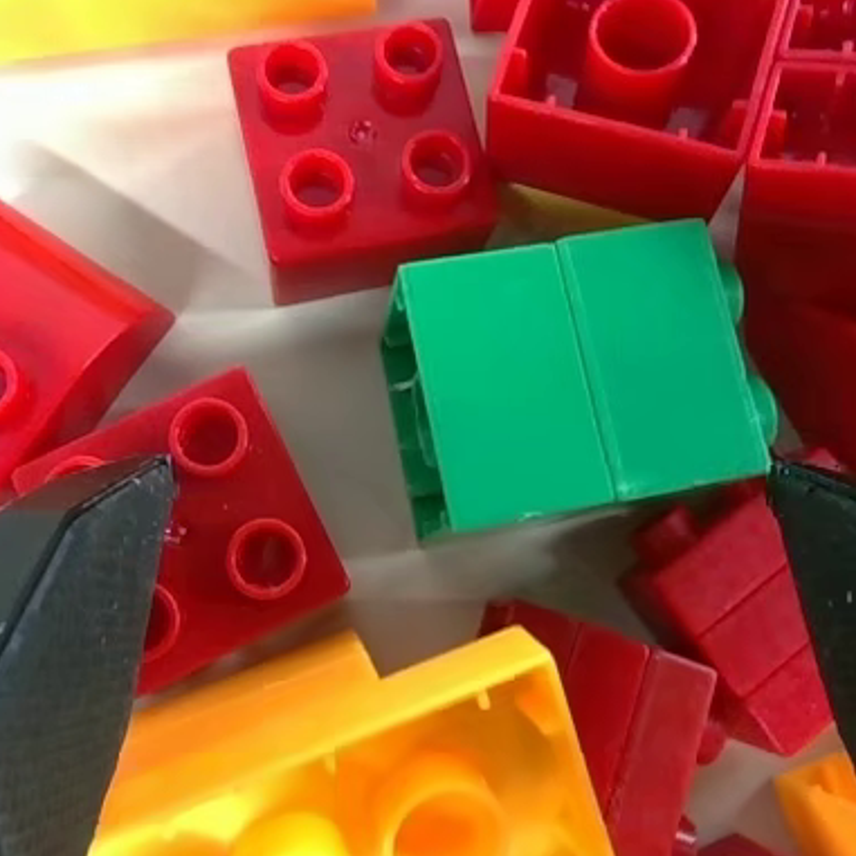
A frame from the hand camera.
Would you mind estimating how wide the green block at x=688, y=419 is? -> 1.9cm.
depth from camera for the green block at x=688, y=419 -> 10.1cm.
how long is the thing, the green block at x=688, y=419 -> 3.2cm.
